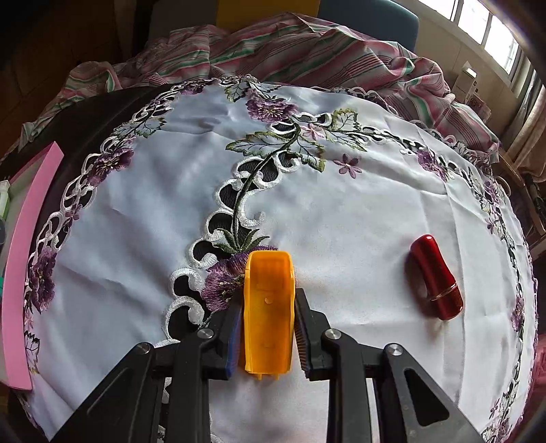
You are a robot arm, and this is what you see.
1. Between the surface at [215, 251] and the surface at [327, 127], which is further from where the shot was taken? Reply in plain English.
Looks like the surface at [327, 127].
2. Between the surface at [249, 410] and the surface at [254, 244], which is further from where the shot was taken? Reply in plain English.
Looks like the surface at [254, 244].
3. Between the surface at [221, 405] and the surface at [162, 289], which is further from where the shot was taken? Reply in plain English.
Looks like the surface at [162, 289].
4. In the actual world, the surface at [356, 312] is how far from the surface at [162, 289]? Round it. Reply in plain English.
Close to 5 inches.
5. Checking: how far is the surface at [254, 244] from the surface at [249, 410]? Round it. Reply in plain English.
I'd say 4 inches.
